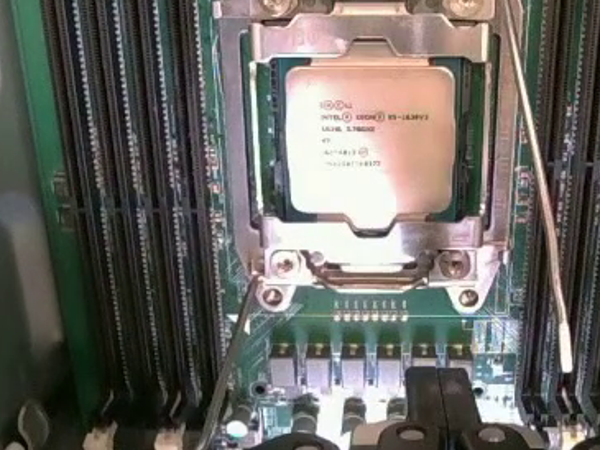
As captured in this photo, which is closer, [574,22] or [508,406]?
[574,22]

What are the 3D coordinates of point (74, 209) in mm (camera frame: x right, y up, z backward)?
(-60, 4, -184)

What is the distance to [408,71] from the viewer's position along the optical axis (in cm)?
15.4

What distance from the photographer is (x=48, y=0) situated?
0.536 ft

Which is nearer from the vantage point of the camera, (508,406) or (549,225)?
(549,225)

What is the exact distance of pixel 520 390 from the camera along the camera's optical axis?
7.30 inches

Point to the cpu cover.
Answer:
[232,148]

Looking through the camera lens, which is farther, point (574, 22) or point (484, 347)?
point (484, 347)

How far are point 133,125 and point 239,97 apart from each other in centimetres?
3.0

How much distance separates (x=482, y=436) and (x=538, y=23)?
10.1cm

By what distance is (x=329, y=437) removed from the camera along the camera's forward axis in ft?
0.67

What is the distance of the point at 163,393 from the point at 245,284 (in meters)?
0.04

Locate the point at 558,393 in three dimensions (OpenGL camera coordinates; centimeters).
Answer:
(7.5, -5.0, -18.3)

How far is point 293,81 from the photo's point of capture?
15.9 centimetres

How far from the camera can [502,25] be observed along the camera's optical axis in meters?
0.15

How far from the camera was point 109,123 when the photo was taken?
0.574ft

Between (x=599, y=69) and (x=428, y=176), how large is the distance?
0.05 metres

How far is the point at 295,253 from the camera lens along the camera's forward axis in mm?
176
